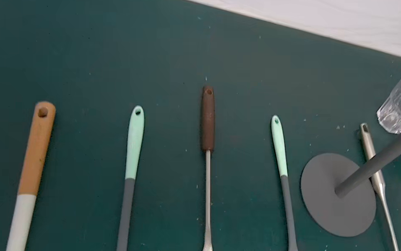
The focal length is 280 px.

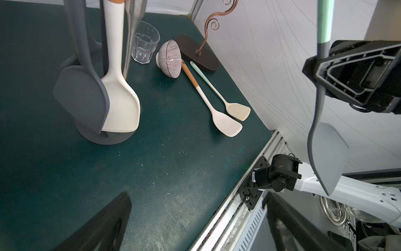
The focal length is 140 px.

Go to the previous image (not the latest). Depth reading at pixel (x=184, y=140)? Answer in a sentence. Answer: It's about 45.1 centimetres away.
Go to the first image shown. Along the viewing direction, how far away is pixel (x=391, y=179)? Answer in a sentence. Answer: Pixel (x=391, y=179) sits about 44.1 centimetres away.
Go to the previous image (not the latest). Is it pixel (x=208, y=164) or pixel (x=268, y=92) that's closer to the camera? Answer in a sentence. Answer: It's pixel (x=208, y=164).
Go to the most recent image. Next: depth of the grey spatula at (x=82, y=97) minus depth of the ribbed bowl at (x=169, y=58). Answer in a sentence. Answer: Depth difference is -23.1 centimetres.
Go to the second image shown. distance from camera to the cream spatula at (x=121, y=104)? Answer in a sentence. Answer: It's roughly 23.7 centimetres from the lens.
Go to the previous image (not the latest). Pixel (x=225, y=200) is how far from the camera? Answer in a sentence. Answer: The camera is 40.2 centimetres from pixel (x=225, y=200).
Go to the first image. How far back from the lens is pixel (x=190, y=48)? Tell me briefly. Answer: 55.2 centimetres from the camera.
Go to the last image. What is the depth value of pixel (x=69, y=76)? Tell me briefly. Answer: Maybe 20.6 centimetres.
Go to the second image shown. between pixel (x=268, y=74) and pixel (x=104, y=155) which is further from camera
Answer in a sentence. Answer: That would be pixel (x=268, y=74).
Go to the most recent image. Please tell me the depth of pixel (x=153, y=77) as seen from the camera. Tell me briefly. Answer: Close to 46.2 centimetres.
